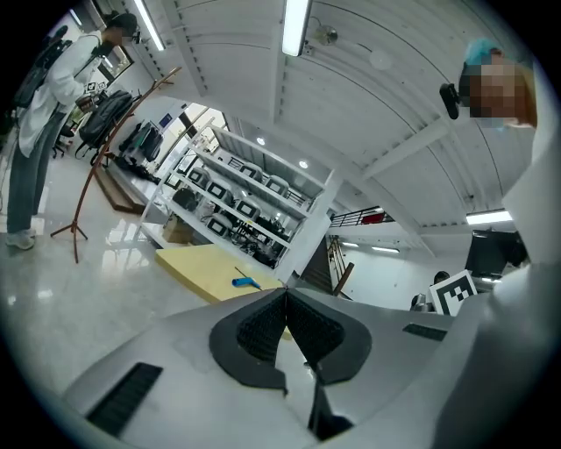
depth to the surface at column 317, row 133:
2.1 metres.
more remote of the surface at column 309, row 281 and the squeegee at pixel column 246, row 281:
The surface at column 309, row 281.
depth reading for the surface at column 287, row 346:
0.4 metres.
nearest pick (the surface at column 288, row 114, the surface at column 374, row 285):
The surface at column 288, row 114.
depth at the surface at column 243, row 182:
1.9 metres.
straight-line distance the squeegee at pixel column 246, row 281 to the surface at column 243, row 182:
1.6 metres.
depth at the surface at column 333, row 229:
6.9 metres.
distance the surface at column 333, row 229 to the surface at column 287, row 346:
7.0 metres.
